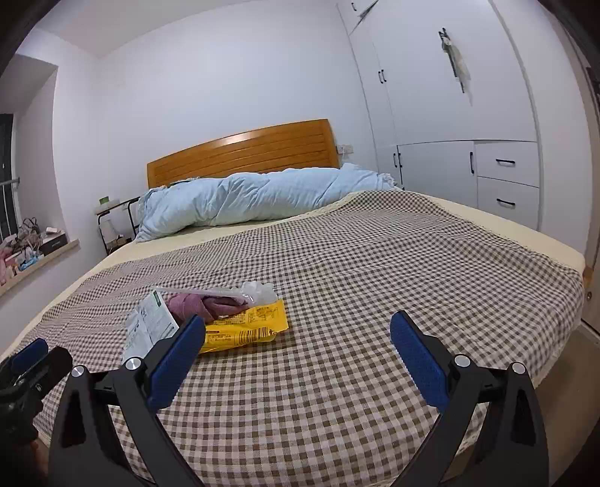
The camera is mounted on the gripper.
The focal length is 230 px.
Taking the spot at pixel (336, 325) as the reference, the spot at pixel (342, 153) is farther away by 1.75m.
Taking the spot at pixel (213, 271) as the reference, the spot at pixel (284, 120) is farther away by 1.35m.
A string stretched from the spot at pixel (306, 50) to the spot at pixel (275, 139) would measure 1.08m.
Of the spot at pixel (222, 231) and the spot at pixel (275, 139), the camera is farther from the spot at pixel (275, 139).
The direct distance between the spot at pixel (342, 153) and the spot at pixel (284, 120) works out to 0.63m.
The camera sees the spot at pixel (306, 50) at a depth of 1.68m.
